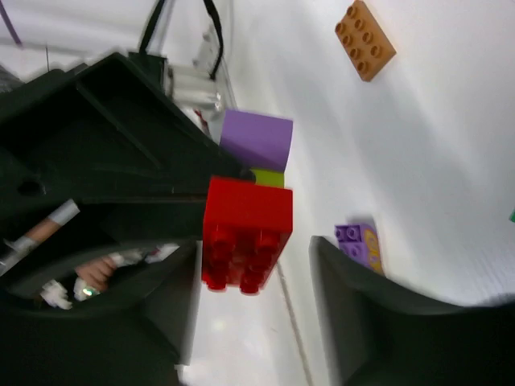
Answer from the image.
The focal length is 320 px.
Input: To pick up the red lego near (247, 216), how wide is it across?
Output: 3.0 centimetres
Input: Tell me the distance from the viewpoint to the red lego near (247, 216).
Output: 11.2 centimetres
